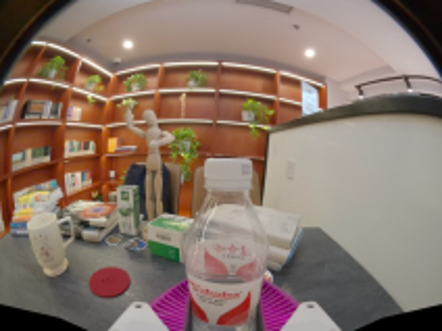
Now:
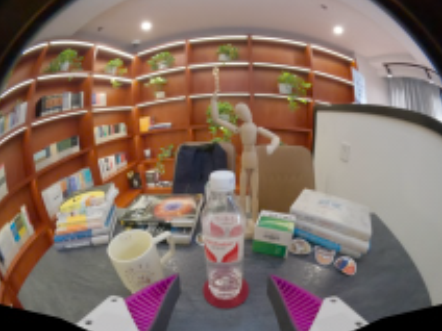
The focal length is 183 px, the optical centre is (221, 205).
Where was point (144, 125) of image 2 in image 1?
[112, 146]
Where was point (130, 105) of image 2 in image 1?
[101, 124]
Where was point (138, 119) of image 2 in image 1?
[107, 139]
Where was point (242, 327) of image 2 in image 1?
[108, 316]
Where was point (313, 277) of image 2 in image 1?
hidden
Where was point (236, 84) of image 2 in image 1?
[201, 111]
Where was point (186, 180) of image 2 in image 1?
hidden
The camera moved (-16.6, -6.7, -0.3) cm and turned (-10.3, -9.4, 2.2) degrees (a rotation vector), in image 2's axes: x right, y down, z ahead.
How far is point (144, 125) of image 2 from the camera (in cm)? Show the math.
In image 1: (112, 146)
Lens distortion: too large to triangulate
Estimated depth ≈ 215.6 cm
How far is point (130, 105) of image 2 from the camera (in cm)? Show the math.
In image 1: (101, 124)
Lens distortion: too large to triangulate
Estimated depth ≈ 205.4 cm
